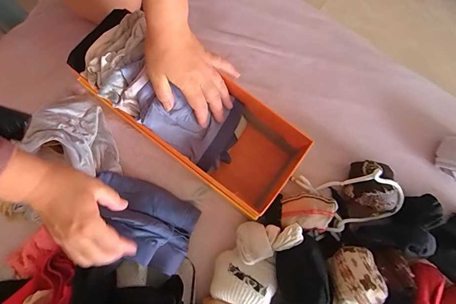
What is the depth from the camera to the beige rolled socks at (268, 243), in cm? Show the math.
Edge pixels: (239, 254), (301, 227)
Physical size across the line of sight ≈ 10.0 cm
Apparent size = √((301 − 239)² + (254 − 227)²) = 68 px
Focal length ≈ 300 px
Depth = focal length × physical size / apparent size = 300 × 10.0 / 68 = 44.1 cm
